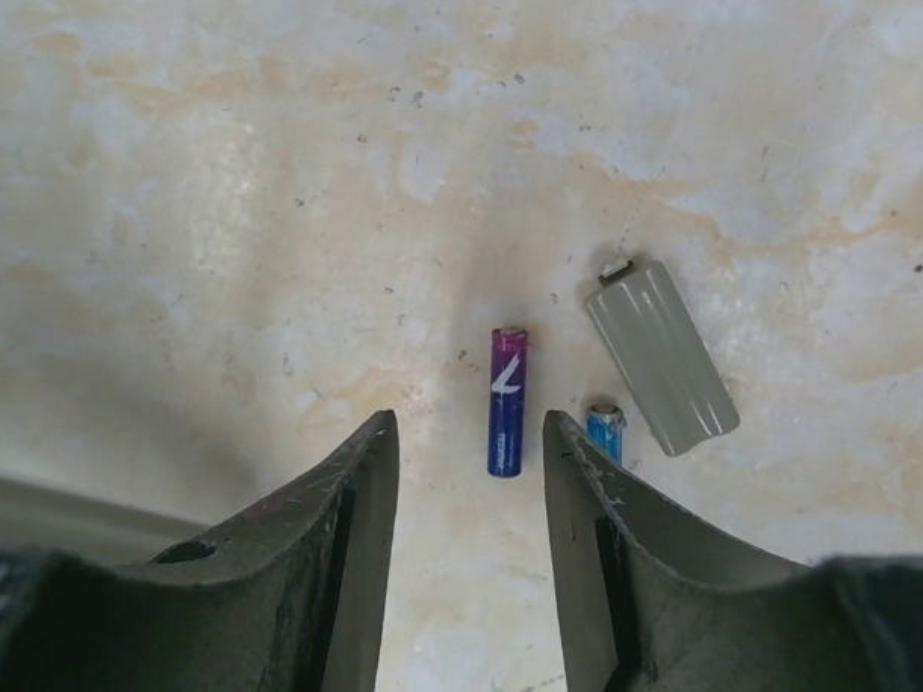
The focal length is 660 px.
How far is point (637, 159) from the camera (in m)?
0.178
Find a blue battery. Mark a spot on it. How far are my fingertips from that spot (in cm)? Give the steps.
Where the fingertips would meet: at (471, 423), depth ≈ 14.9 cm
Blue battery: at (509, 359), depth ≈ 18.3 cm
Ahead = object depth - fingertip depth = 18.3 - 14.9 = 3.4 cm
Right of the fingertips ≈ 1.0 cm
Down from the fingertips ≈ -1.3 cm
Total distance = √(ahead² + right² + down²) = √(3.4² + 1.0² + (-1.3)²) = 3.8 cm
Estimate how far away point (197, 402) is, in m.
0.205
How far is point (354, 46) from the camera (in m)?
0.180
